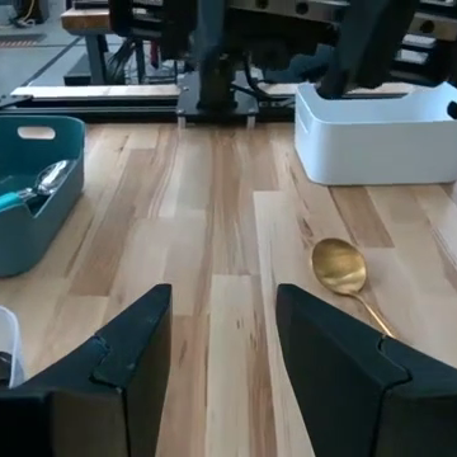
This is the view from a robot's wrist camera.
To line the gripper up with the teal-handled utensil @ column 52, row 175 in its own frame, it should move 6.6 inches left and 1.7 inches down.
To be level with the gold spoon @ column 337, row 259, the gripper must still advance 9.5 inches.
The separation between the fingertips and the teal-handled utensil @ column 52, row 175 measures 15.8 inches.
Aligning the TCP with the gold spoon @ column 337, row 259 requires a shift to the right.
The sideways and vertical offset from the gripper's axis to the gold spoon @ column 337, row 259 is 4.7 inches right and 3.7 inches down.
